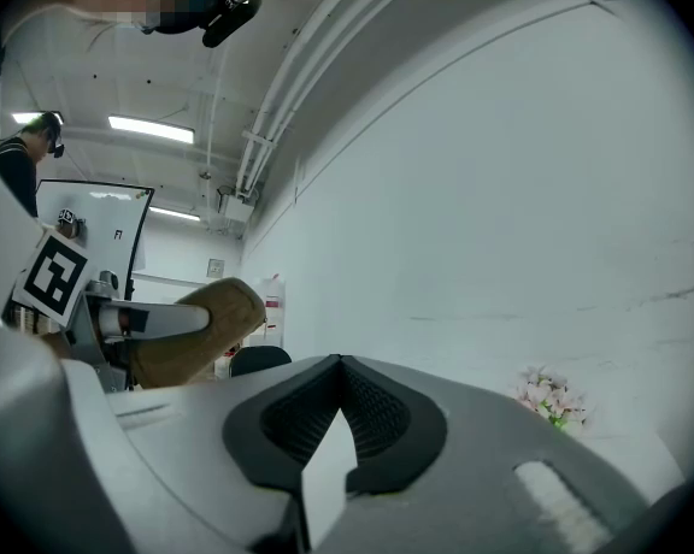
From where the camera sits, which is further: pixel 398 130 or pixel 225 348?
pixel 398 130

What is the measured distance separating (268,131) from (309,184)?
0.747 m

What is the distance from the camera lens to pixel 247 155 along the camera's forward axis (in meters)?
1.690

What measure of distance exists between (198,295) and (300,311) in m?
1.141

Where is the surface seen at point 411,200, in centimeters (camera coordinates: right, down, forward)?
(24.6, -28.9, 64.1)

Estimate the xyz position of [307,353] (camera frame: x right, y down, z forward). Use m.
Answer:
(-0.250, 0.494, 1.116)

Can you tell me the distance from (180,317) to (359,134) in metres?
1.247

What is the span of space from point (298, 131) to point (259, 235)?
67.00 inches

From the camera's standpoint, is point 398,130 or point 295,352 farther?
point 295,352

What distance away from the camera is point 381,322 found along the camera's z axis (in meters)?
0.695

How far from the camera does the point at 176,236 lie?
3768mm

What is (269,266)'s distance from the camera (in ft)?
6.854

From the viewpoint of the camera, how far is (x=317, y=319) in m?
1.066

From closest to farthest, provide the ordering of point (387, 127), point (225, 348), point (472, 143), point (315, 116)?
point (225, 348) < point (472, 143) < point (387, 127) < point (315, 116)

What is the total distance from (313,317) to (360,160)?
96.1 centimetres

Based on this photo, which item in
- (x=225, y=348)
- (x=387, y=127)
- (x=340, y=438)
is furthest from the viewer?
(x=387, y=127)

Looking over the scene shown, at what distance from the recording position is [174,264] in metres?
3.716

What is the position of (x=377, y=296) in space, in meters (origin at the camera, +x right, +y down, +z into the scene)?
(0.123, 0.080, 0.725)

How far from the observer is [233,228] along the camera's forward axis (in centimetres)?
437.0

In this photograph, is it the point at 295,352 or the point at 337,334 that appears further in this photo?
the point at 295,352

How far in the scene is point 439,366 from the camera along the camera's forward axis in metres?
0.492

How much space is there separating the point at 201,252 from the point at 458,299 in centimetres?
573.7

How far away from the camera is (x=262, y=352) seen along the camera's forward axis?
44.70 inches
